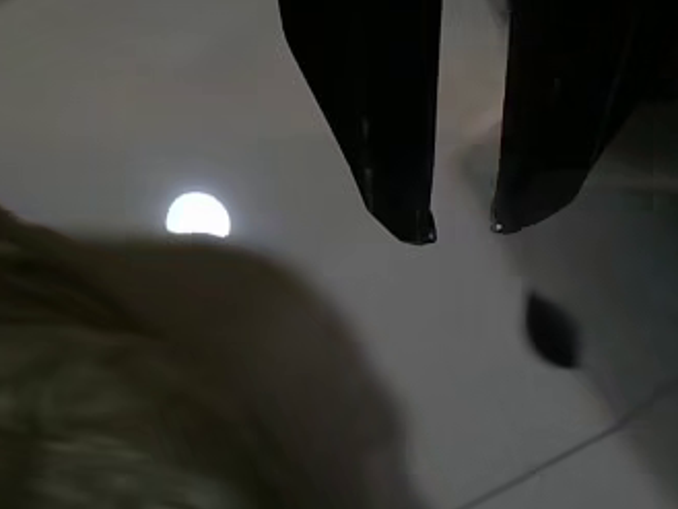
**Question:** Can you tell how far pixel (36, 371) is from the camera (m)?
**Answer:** 0.410 m.

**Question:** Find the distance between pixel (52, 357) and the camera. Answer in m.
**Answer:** 0.421 m.

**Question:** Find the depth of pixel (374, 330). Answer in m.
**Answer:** 0.722 m.

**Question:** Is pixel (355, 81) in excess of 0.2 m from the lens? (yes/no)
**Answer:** No.

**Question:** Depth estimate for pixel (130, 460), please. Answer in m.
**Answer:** 0.389 m.

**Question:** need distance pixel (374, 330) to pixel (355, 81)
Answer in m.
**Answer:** 0.648 m.

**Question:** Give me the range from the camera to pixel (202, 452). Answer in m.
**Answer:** 0.413 m.

